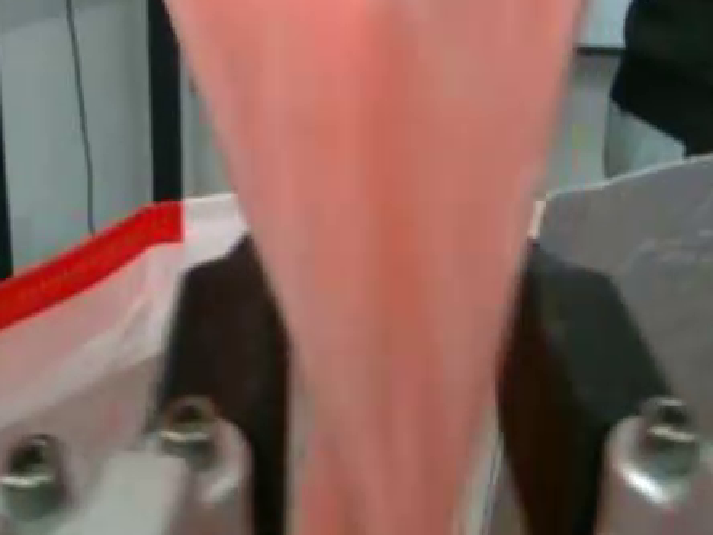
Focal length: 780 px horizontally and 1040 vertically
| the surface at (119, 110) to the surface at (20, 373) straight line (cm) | 108.9 |
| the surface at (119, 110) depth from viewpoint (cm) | 119.4 |
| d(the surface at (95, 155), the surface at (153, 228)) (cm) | 102.2 |
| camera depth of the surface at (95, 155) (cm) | 114.5 |
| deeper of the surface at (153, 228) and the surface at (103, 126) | surface at (103, 126) |
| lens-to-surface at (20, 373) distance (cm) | 16.4 |
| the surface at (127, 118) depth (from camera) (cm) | 122.0 |
